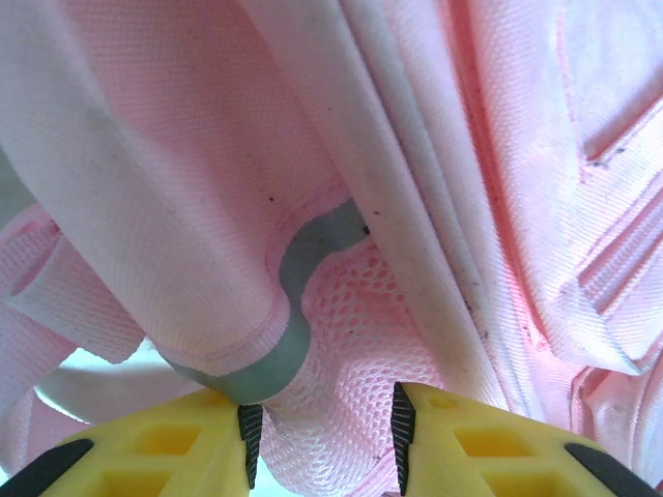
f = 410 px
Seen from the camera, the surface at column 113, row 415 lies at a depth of 12 cm.
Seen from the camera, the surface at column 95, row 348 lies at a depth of 8 cm.
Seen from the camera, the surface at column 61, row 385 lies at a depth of 11 cm.
